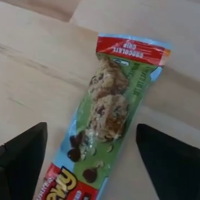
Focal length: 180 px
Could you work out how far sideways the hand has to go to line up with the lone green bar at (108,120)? 0.6 cm right
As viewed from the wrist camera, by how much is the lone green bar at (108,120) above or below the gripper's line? 1.3 cm up
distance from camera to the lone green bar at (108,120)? 9.7 cm
